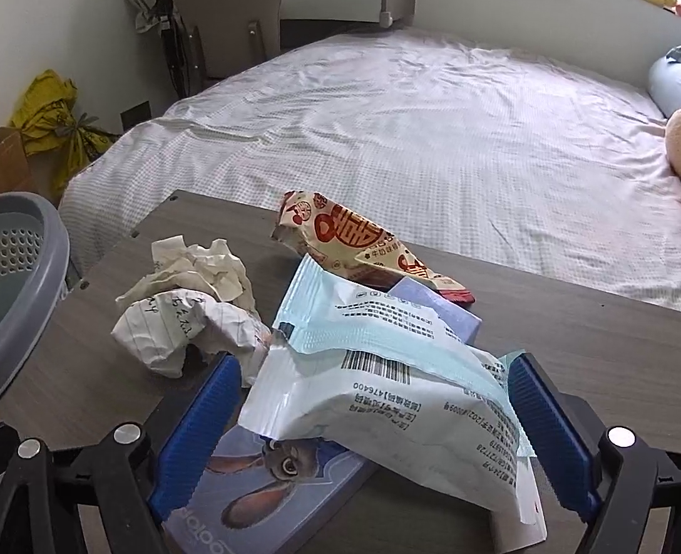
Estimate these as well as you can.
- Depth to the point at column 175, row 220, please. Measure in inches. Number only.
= 10.6
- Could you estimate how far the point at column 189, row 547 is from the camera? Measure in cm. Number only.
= 9.5
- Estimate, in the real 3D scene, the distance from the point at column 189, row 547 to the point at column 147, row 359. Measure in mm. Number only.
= 83
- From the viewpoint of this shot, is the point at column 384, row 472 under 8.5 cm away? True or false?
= False.
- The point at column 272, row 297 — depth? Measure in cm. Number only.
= 21.4
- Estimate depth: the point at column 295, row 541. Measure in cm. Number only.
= 10.7
